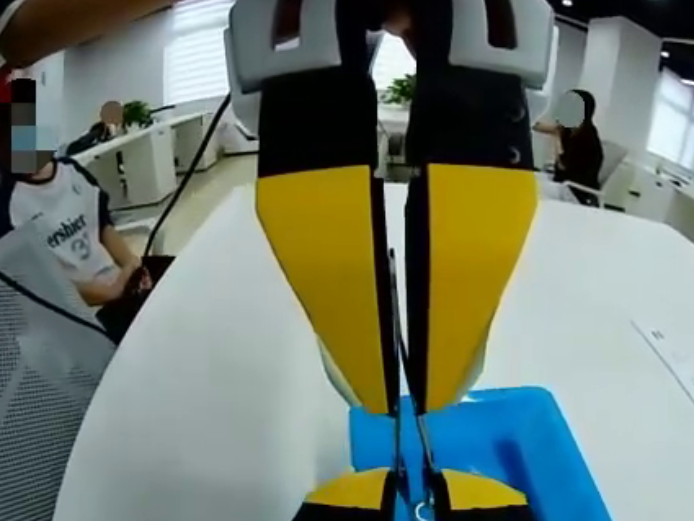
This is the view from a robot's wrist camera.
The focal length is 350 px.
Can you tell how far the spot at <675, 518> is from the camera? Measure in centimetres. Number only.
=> 10.3
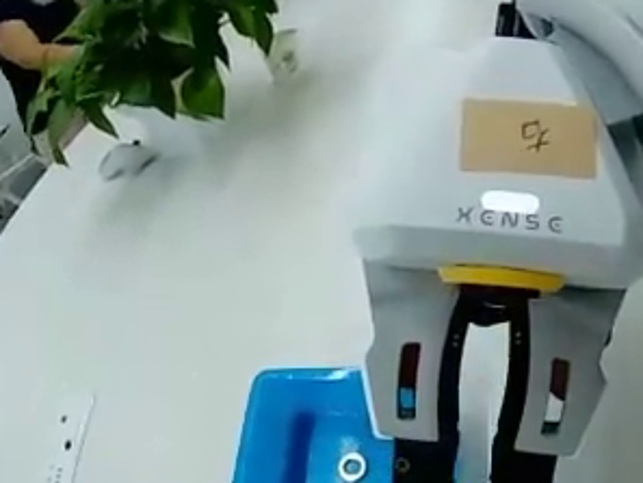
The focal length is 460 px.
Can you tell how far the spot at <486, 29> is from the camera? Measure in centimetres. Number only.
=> 75.1
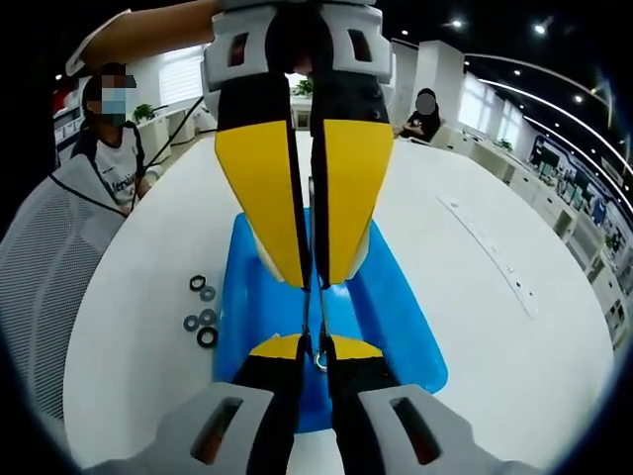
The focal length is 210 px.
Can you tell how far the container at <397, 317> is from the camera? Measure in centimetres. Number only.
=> 13.3
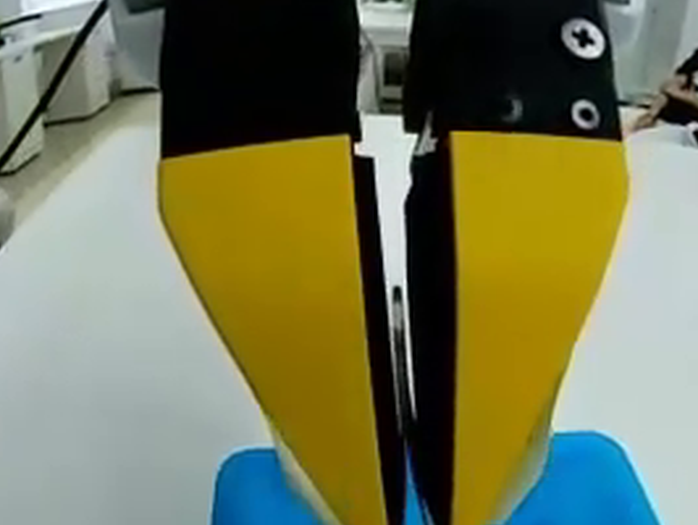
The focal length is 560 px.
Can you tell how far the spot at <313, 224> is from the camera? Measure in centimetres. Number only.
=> 5.5
